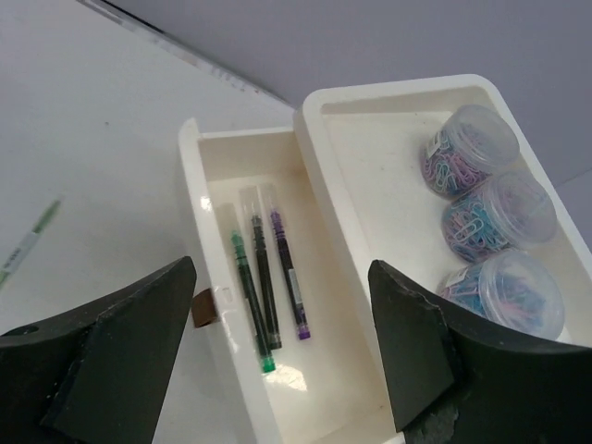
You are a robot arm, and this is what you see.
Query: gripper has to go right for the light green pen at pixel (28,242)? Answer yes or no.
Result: no
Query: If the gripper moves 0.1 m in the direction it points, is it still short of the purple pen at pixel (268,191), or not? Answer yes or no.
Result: yes
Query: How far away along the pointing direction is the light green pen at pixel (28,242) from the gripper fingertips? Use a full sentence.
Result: Looking down the gripper's axis, the fingertips are behind the light green pen at pixel (28,242) by 154 mm.
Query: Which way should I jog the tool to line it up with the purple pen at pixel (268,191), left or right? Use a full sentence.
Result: Relative to the end effector, the purple pen at pixel (268,191) falls on the left.
